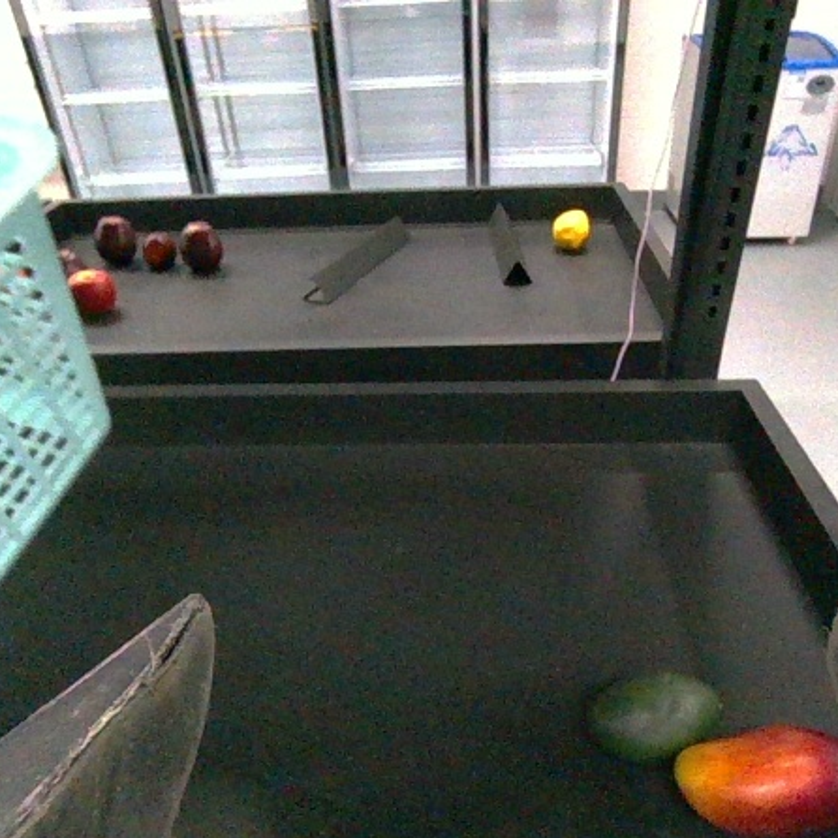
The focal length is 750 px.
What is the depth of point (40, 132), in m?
0.370
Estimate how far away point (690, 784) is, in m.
0.479
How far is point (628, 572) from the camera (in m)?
0.694
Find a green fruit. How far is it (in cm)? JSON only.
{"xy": [649, 718], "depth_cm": 50.4}
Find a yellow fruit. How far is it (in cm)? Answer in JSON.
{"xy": [574, 226], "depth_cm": 137.4}
